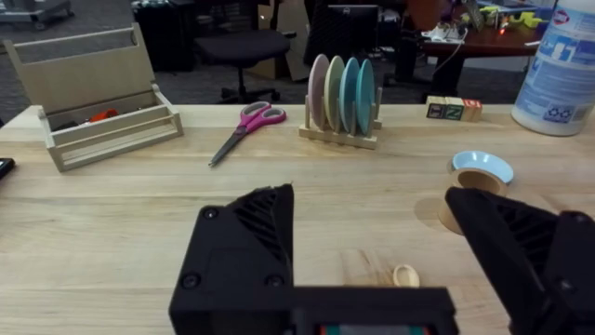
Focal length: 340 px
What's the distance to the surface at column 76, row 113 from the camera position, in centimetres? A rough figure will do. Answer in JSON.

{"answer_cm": 56}

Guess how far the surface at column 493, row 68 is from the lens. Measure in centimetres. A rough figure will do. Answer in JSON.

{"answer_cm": 306}

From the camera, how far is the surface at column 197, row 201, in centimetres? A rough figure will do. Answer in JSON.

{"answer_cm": 44}

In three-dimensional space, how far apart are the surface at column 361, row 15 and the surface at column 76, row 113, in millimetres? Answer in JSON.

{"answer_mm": 2648}

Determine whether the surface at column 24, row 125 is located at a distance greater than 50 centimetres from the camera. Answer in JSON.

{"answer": true}

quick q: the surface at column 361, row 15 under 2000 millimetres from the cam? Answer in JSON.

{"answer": false}

